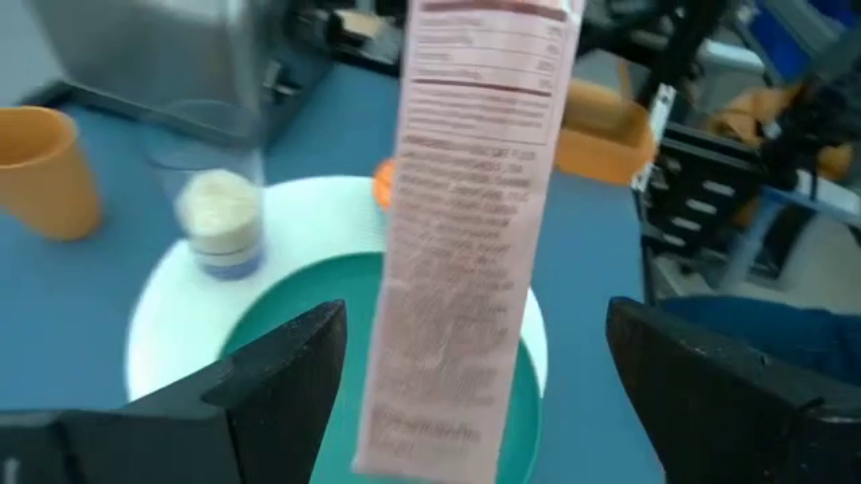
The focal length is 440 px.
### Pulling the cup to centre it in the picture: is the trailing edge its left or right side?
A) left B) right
A

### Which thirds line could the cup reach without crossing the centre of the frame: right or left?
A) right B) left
B

